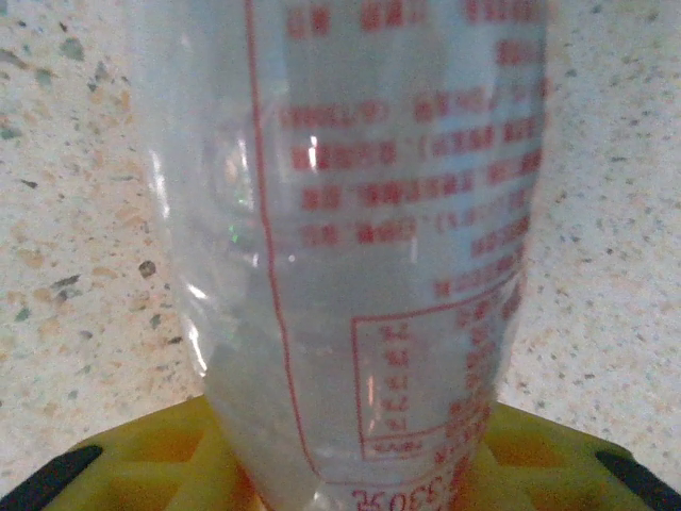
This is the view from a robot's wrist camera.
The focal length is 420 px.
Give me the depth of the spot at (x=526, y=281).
~12.5 centimeters.
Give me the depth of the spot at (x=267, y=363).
~5.7 centimeters.
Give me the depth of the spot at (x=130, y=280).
~8.6 centimeters.
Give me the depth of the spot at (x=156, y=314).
~9.0 centimeters.
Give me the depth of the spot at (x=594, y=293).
~14.1 centimeters.
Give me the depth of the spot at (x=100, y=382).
~8.9 centimeters.
